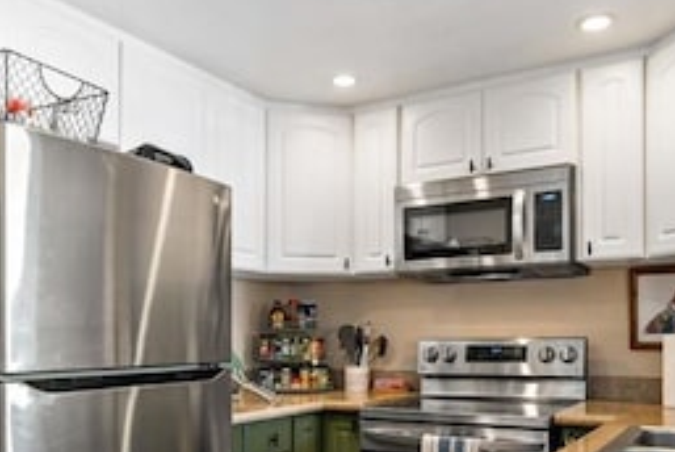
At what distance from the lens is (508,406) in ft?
9.77

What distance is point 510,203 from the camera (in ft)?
9.53

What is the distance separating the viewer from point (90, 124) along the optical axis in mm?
2158

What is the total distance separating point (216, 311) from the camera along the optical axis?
1.99 metres

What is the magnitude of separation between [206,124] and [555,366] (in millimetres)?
1789

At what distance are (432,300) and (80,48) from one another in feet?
6.17

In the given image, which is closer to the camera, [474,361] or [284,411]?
[284,411]

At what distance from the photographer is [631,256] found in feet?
8.83

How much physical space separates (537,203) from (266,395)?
4.37 ft

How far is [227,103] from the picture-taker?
10.1 feet

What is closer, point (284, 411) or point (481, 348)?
point (284, 411)

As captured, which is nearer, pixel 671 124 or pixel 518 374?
pixel 671 124

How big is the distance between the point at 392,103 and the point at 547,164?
781mm

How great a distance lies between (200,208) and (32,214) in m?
0.53

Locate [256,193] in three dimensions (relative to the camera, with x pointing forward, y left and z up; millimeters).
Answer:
(3159, 359, 125)

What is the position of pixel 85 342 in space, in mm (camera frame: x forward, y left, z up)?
(1562, 568, -269)

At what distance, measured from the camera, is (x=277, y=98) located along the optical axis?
3317 mm

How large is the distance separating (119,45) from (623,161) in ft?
6.19

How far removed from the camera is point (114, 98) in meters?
2.53

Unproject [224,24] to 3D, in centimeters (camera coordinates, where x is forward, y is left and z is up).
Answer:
(257, 39, 67)

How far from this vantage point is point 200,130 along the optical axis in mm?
2919
